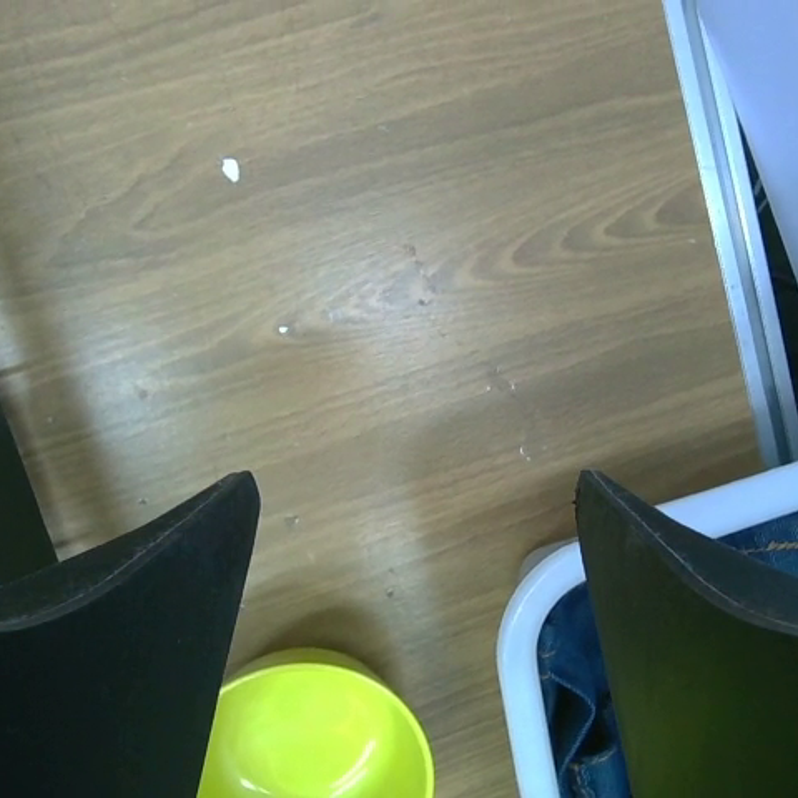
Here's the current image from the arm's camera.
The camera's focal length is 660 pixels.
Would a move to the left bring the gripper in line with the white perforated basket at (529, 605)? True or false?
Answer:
false
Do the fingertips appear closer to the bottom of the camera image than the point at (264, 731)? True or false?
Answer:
false
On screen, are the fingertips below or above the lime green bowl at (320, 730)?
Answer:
above
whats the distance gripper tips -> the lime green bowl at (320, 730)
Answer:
21.8 centimeters
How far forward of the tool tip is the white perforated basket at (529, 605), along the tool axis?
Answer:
0.7 centimeters
